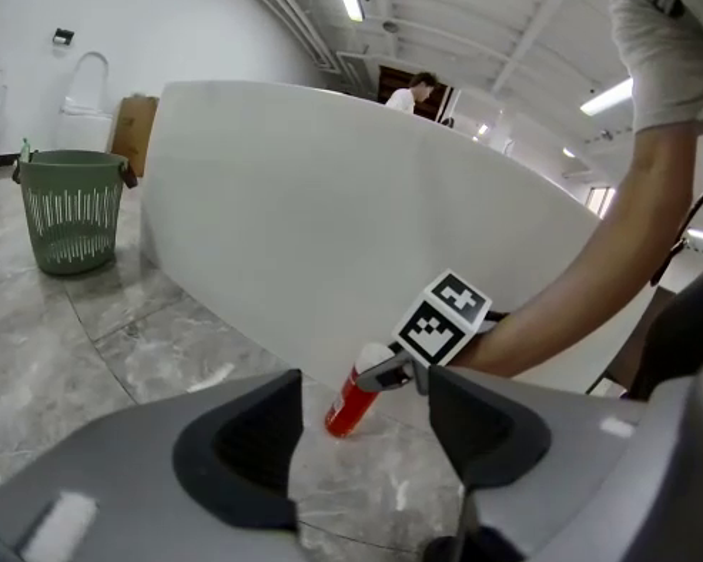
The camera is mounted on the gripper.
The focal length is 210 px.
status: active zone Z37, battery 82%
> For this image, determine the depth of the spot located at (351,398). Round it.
13 inches
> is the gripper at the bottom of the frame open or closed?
It's open, with a gap between the two jaws.
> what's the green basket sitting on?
The green basket is sitting on the grey marbled floor.
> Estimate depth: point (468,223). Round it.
11 inches
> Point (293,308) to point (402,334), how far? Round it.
11 inches
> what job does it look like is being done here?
picking up or handing over a red cylinder
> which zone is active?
zone Z37
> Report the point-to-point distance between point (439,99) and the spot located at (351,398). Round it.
183 inches
